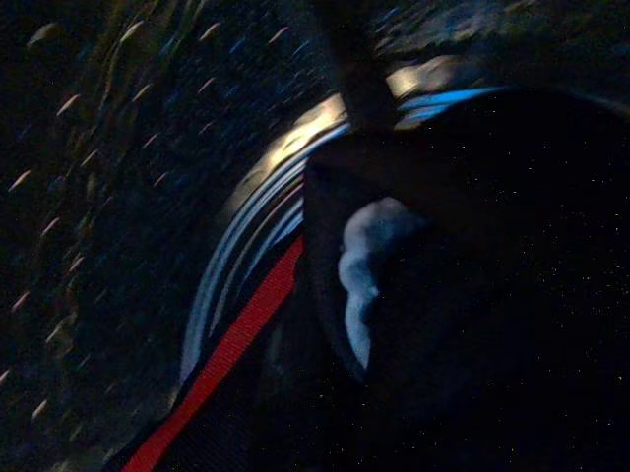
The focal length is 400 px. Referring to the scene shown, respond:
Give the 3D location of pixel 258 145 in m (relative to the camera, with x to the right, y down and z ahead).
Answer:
(-0.065, -0.099, 0.458)

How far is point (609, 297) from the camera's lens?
68 millimetres

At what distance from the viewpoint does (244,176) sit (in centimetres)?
47.3

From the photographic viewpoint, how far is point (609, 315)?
0.066 metres

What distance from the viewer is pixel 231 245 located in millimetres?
497

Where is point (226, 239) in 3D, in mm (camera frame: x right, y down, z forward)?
(-109, 11, 490)

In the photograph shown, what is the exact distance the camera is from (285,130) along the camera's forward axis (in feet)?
1.532

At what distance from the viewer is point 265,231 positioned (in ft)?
1.676

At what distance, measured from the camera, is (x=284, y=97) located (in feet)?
1.418

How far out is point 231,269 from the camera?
508 mm

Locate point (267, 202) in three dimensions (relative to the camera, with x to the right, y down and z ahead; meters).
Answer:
(-0.060, -0.036, 0.495)

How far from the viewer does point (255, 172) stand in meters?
0.480
